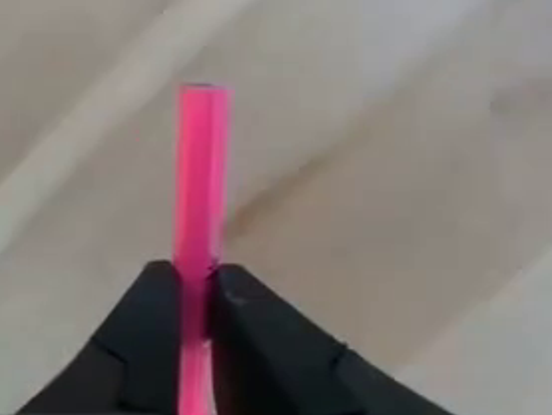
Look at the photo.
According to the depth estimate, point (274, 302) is 4 inches from the camera.
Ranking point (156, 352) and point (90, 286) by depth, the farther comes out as point (90, 286).
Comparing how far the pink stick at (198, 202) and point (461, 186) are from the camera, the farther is point (461, 186).
